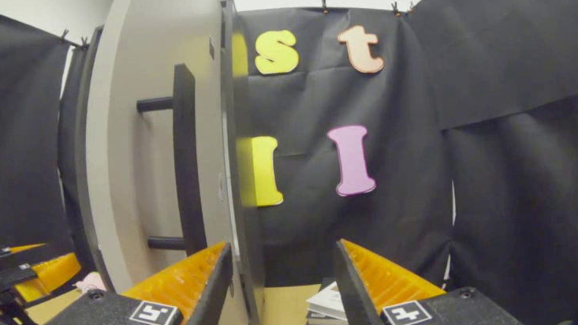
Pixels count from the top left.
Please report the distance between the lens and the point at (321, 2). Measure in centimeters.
120.0cm
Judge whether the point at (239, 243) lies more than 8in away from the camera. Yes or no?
Yes
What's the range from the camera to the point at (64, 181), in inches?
32.5in
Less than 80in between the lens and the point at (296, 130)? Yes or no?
Yes
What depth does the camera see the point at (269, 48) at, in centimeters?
117.3cm
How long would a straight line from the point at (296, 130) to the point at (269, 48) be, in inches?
20.3in
